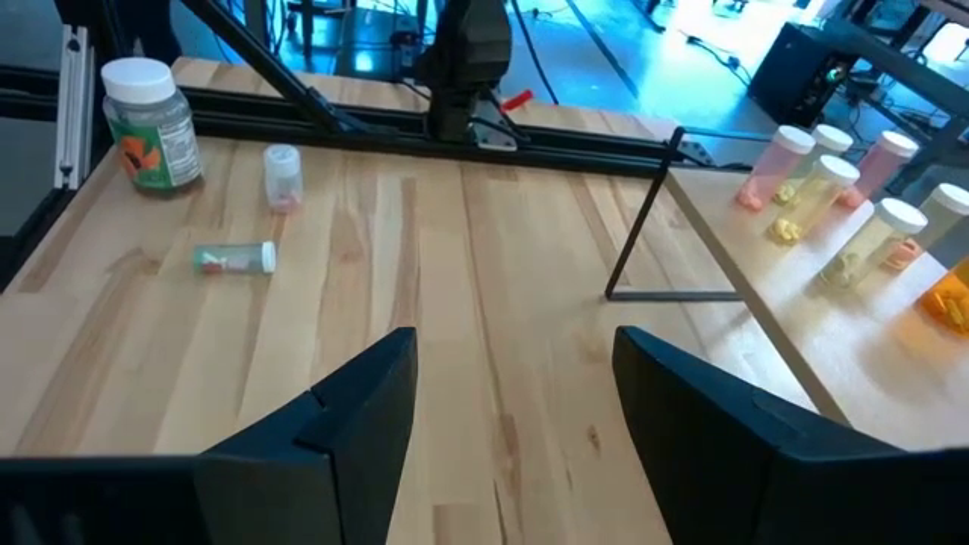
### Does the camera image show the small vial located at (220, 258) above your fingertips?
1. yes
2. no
1. yes

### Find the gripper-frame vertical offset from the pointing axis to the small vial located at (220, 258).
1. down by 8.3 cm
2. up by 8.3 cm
1. down by 8.3 cm

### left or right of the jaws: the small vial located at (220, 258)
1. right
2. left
2. left

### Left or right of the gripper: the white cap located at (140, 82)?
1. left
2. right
1. left

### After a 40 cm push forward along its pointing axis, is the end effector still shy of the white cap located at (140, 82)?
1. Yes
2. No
2. No

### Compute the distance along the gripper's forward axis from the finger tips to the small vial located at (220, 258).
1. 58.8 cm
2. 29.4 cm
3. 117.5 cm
2. 29.4 cm

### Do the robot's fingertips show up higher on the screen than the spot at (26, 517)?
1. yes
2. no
1. yes

